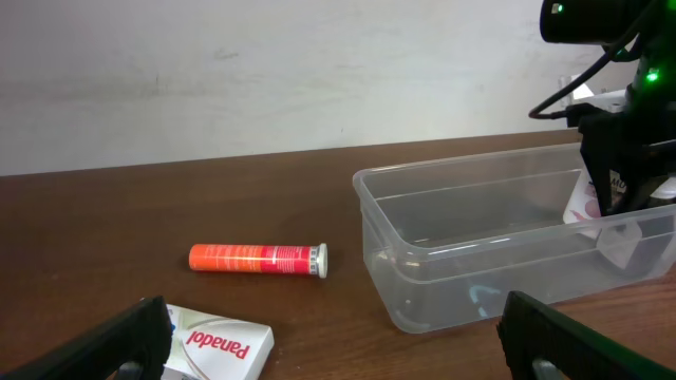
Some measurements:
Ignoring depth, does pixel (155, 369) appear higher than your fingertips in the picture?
No.

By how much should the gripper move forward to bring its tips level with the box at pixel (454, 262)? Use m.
0.125 m from the fingertips.

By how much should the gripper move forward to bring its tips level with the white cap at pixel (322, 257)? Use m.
0.202 m from the fingertips.

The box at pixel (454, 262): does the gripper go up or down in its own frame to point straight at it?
To aim directly at the box at pixel (454, 262), the end effector must shift, in its own frame, down.

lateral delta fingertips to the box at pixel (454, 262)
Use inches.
3.2 in right to line up with the box at pixel (454, 262).

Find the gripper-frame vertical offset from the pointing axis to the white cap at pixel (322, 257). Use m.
The TCP, moving up or down in the tool frame to center on the white cap at pixel (322, 257), needs to go 0.133 m down.

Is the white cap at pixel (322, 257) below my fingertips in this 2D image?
No.

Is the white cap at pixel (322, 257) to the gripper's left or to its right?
For the white cap at pixel (322, 257), it's left.

